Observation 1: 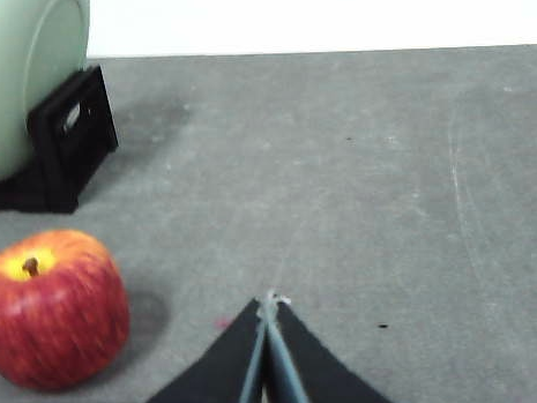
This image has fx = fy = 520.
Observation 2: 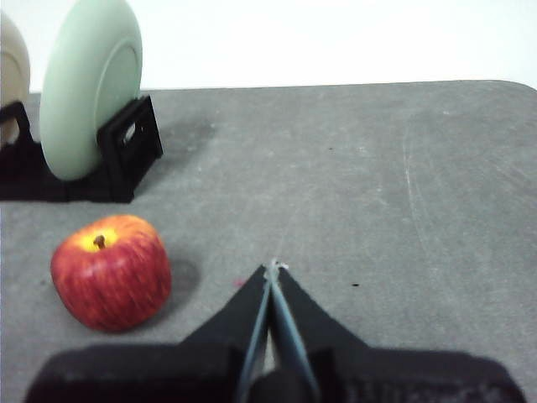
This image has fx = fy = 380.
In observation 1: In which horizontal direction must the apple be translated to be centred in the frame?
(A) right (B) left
(A)
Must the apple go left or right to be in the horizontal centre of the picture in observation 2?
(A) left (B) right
(B)
